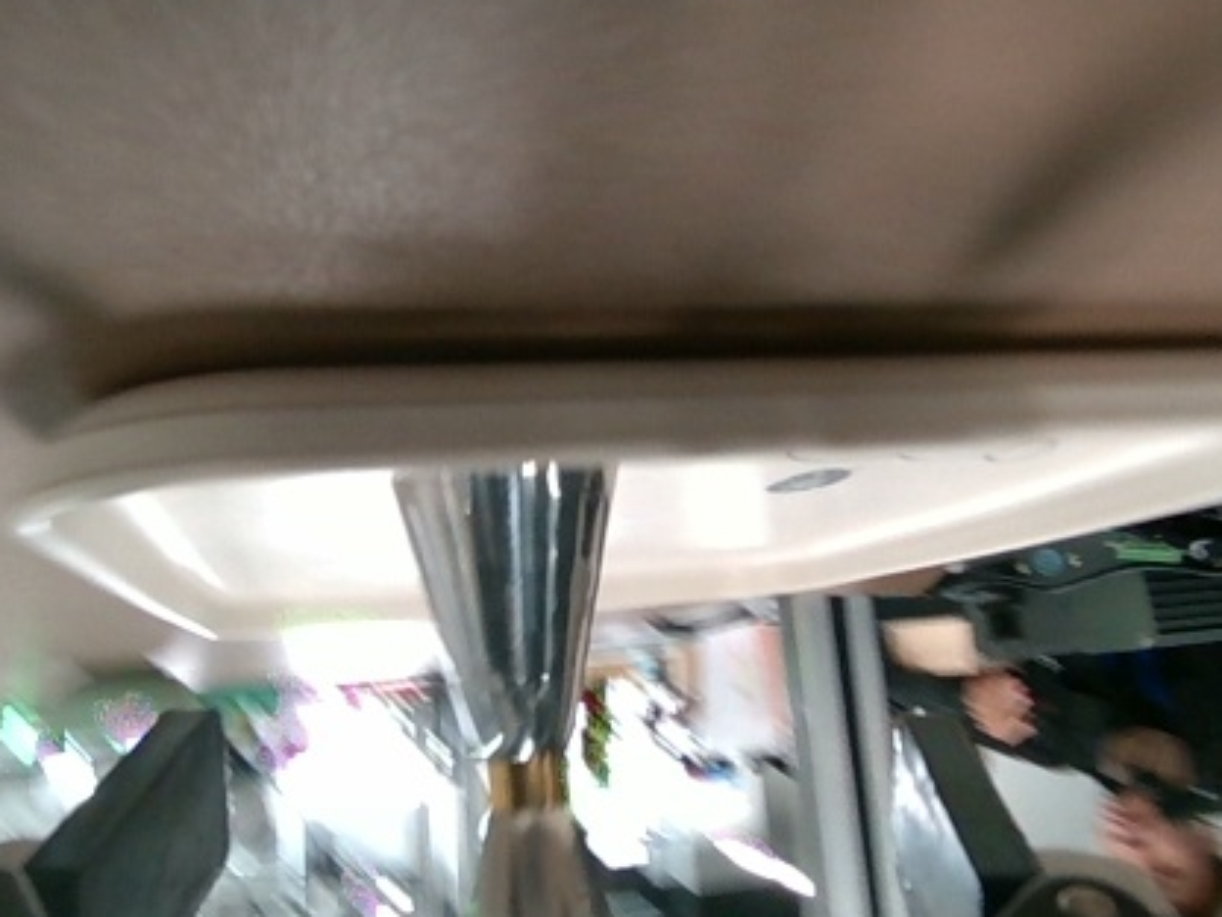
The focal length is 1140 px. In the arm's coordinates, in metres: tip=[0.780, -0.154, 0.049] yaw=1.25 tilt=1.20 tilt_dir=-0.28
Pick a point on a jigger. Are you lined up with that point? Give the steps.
Jigger: pixel (509, 542)
Spot straight below the gripper: (560, 781)
Offset right in the image ~ -0.004 m
Offset up in the image ~ 0.015 m
Image right, in the arm's axes = (cos(yaw), sin(yaw)) = (cos(1.25), sin(1.25)) = (0.315, 0.949)
Image up, in the arm's axes = (-sin(yaw), cos(yaw)) = (-0.949, 0.315)
Move = offset right * image right + offset up * image up = -0.004 * (0.315, 0.949) + 0.015 * (-0.949, 0.315) = (-0.015, 0.001) m
Target = tip + move = (0.780, -0.154) + (-0.015, 0.001) = (0.765, -0.153) m
Length of the move = sqrt((-0.015)**2 + 0.001**2) = 0.015 m
Lined up (within 0.02 m)? 0.015 < 0.02, so yes
